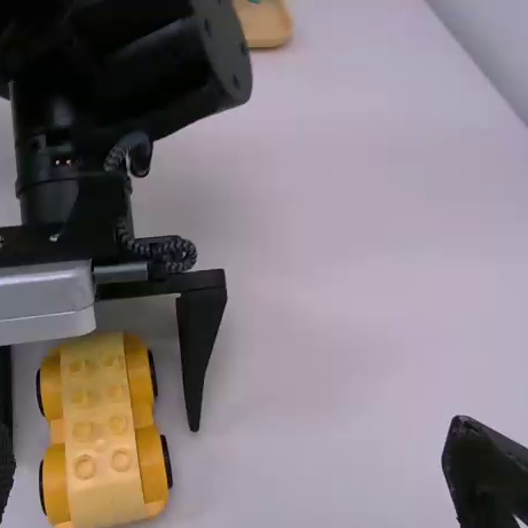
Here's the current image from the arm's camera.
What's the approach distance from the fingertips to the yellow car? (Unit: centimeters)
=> 8.5
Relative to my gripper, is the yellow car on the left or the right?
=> left
